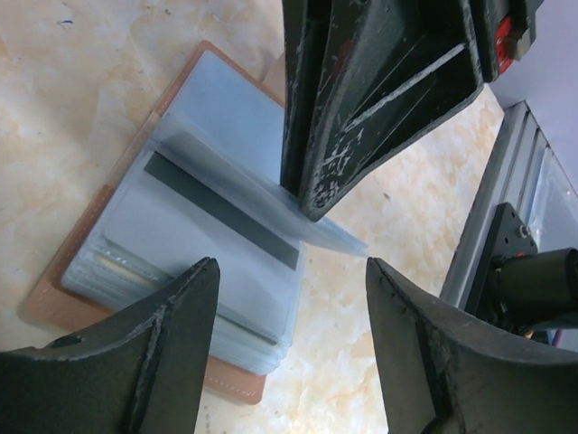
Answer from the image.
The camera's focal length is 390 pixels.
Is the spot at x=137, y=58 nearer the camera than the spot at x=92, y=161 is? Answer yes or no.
No

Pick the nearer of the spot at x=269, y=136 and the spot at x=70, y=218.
The spot at x=70, y=218

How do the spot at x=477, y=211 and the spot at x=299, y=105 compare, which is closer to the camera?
The spot at x=299, y=105

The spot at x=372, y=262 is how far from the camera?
About 14.3 cm

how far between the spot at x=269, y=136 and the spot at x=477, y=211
About 25.1 cm

